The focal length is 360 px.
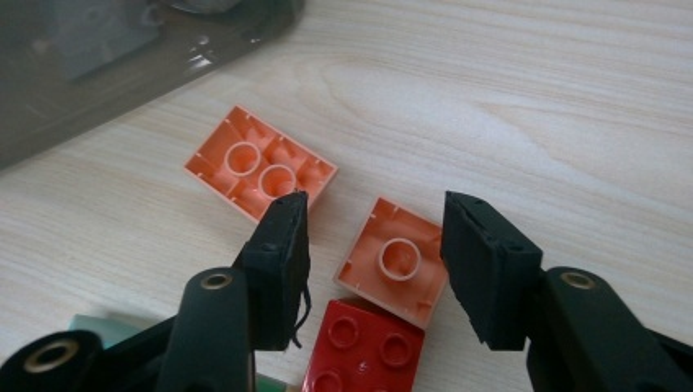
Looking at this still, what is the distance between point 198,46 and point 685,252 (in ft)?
0.711

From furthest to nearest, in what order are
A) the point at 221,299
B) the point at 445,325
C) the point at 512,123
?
1. the point at 512,123
2. the point at 445,325
3. the point at 221,299

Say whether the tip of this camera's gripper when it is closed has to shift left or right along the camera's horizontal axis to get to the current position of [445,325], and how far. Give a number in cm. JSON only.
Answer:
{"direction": "right", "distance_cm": 2.7}

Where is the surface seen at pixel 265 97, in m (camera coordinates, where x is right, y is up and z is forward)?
(-0.036, 0.044, 0.160)

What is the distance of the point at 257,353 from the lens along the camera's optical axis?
130mm

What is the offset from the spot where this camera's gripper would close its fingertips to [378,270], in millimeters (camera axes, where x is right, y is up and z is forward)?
(0, -14, -17)

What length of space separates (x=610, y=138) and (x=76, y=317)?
222 mm

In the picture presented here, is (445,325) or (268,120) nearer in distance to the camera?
(445,325)

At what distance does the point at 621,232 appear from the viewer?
5.17 inches

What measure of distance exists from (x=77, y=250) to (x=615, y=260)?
0.691 ft

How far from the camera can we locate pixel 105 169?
156 millimetres

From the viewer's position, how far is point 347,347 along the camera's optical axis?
0.349 feet

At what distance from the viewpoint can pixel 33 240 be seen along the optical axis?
5.87 inches

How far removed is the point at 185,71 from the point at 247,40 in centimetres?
3.2

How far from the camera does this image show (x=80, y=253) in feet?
0.478

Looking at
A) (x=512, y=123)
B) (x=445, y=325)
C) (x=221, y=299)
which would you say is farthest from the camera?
(x=512, y=123)

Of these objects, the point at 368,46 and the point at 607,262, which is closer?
the point at 607,262

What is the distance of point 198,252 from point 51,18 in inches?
5.96

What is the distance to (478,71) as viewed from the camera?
155mm

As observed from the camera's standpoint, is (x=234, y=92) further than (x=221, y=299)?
Yes

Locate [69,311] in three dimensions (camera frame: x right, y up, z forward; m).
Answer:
(-0.109, -0.046, 0.139)

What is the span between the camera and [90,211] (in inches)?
5.94

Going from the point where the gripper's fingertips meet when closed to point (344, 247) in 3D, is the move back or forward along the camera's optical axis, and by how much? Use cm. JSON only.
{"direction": "forward", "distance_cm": 2.6}

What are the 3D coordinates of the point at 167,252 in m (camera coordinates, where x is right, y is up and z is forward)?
(-0.072, -0.023, 0.143)

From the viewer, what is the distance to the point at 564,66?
0.502 feet

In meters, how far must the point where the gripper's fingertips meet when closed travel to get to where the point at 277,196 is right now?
0.037

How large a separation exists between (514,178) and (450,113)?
0.037 metres
